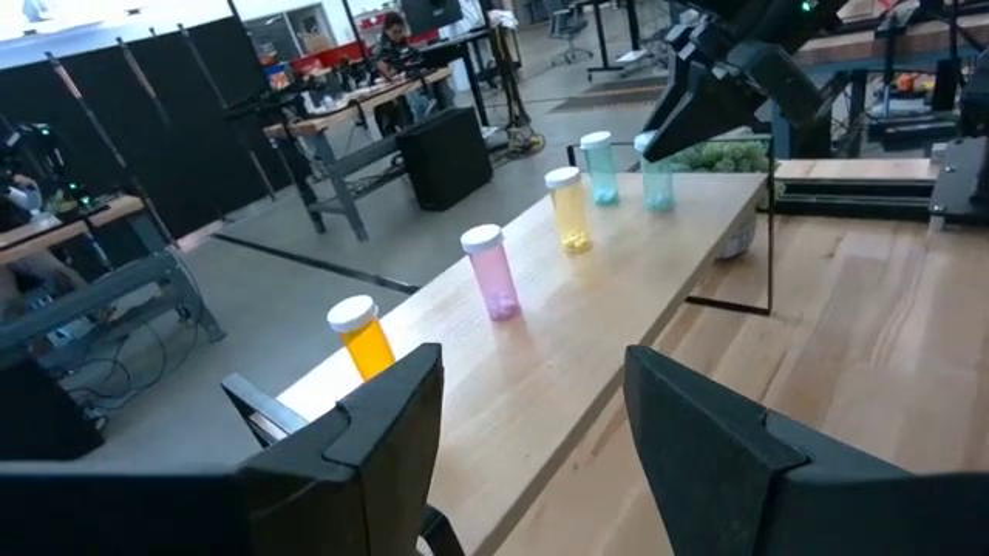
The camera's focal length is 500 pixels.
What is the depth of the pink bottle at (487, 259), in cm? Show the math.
Real span ≈ 6.5 cm
Endpoints: (479, 226), (502, 318)
Apparent span = √((502 − 479)² + (318 − 226)²) = 95 px
Depth = focal length × real span ÷ apparent span = 500 × 6.5 ÷ 95 = 34.2 cm
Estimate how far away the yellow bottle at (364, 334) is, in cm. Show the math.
Real span ≈ 2.1 cm
Endpoints: (346, 346), (379, 325)
Apparent span = √((379 − 346)² + (346 − 325)²) = 39 px
Depth = focal length × real span ÷ apparent span = 500 × 2.1 ÷ 39 = 26.9 cm
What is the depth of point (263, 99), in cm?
359.6
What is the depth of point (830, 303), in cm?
48.1
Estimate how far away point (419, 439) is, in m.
0.081
